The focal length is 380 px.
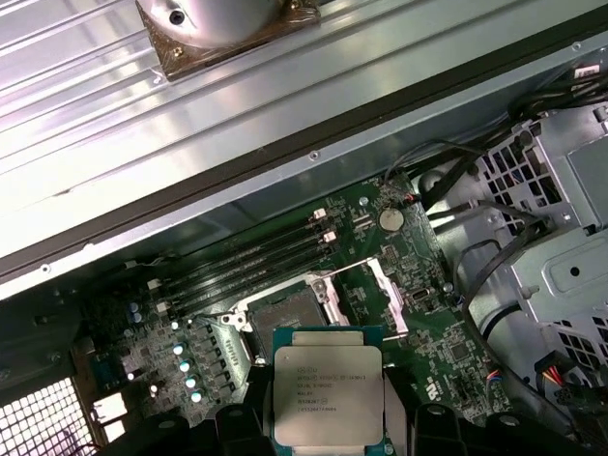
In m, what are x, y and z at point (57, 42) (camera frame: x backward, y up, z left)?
(-0.379, 0.184, 0.245)

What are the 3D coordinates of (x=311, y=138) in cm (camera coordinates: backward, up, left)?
(-18.1, 4.2, -0.4)

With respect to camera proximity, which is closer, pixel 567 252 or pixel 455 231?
pixel 567 252

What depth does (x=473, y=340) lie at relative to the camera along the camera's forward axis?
0.314 m

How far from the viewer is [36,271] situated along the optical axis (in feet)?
0.588

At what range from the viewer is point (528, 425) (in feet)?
0.315

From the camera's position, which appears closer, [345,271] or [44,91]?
[345,271]

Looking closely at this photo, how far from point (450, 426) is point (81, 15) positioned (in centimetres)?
46.6

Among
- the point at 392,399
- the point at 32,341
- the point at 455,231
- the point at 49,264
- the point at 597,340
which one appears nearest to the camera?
the point at 392,399

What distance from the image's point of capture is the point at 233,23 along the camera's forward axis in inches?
13.36

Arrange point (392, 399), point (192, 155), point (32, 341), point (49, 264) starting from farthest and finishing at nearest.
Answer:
point (192, 155) → point (32, 341) → point (49, 264) → point (392, 399)

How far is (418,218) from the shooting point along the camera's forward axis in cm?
32.5

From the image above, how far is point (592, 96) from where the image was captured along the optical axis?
9.19 inches

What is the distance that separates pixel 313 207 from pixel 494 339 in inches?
7.59

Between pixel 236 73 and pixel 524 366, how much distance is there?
0.372m

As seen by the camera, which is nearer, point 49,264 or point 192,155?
point 49,264

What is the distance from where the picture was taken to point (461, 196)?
0.343m

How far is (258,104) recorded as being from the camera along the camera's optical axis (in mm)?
365

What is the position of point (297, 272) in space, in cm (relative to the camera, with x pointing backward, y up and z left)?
(-32.2, -3.8, 0.6)

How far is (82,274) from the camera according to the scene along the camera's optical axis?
0.250 meters

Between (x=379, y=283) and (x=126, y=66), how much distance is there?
31.9 centimetres

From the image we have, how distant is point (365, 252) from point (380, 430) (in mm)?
192

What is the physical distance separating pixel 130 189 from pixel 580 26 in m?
0.354
